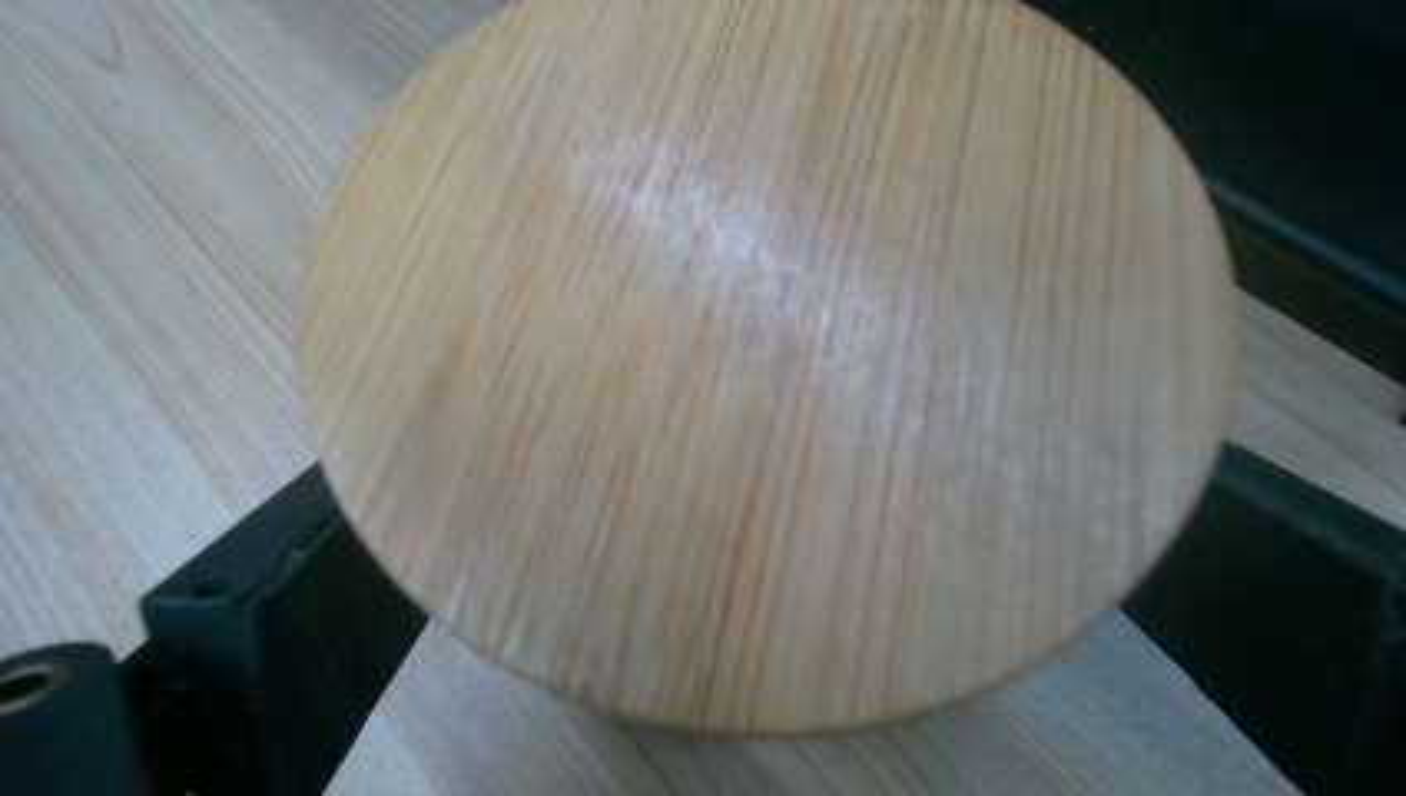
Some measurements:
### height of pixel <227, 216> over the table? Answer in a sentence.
Its height is 0.000 metres.

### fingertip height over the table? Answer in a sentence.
I'd estimate 0.024 metres.

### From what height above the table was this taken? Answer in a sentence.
The camera is at 0.129 metres.

